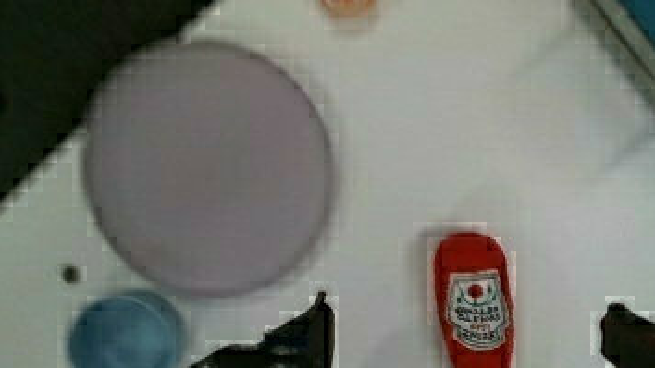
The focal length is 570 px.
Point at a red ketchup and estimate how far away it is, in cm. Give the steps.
Position in the image: (469, 265)
Edges: (444, 340), (513, 329)
Size in pixels = sqrt((513 - 444)**2 + (340 - 329)**2) = 70 px
Actual size ~ 6.2 cm
Distance from the camera = focal length * actual size / size in pixels = 570 * 6.2 / 70 = 50.5 cm
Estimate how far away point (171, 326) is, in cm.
54.0
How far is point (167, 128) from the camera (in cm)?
50.7
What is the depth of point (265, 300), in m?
0.549
